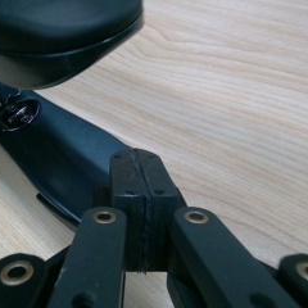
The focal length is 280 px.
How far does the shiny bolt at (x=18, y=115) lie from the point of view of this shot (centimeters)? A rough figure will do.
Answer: 16 centimeters
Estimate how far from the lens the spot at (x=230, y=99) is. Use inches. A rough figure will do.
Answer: 7 inches
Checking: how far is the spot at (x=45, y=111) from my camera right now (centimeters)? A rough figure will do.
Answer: 16 centimeters
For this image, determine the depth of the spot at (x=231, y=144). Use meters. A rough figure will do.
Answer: 0.16 meters
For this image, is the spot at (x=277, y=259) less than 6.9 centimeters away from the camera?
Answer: no
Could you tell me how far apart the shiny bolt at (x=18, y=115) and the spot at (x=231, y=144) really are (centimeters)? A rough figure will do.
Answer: 12 centimeters
